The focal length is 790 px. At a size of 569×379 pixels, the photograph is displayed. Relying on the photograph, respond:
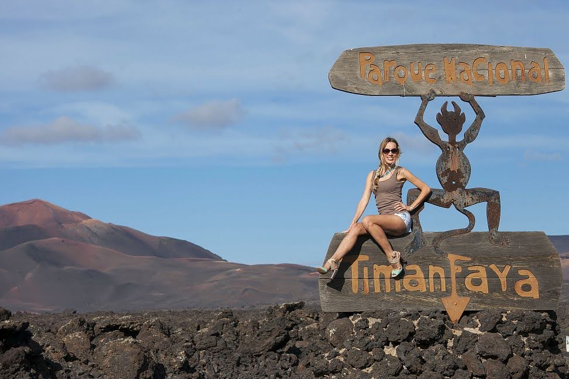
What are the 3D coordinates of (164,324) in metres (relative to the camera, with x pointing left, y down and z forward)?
(1.87, 2.10, 12.32)

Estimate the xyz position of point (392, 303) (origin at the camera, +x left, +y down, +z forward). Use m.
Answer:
(-1.03, 1.09, 7.51)

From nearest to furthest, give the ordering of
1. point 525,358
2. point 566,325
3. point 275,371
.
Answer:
point 525,358, point 275,371, point 566,325

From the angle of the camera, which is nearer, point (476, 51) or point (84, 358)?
point (476, 51)

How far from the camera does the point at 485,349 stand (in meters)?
7.28

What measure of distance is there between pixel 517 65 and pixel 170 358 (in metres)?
5.61

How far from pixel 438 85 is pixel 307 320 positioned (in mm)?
5727

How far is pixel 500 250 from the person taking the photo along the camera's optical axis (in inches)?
298

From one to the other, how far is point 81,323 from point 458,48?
628cm

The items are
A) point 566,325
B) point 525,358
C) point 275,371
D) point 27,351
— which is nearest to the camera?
point 525,358

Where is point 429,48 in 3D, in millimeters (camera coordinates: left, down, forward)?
(-1461, -1428, 7960)

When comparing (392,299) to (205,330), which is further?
(205,330)

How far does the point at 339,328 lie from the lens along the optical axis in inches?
298

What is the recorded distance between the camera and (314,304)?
47.8m

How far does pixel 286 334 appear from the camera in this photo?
11.2 meters

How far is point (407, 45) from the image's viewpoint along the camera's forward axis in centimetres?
795

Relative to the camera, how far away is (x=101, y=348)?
9796 mm

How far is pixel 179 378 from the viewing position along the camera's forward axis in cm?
955

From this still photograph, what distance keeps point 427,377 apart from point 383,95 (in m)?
2.75

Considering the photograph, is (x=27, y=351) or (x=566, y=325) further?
(x=566, y=325)

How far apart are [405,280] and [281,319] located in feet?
14.0

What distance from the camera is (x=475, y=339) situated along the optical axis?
24.1 ft

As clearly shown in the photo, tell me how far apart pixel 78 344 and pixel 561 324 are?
98.2ft
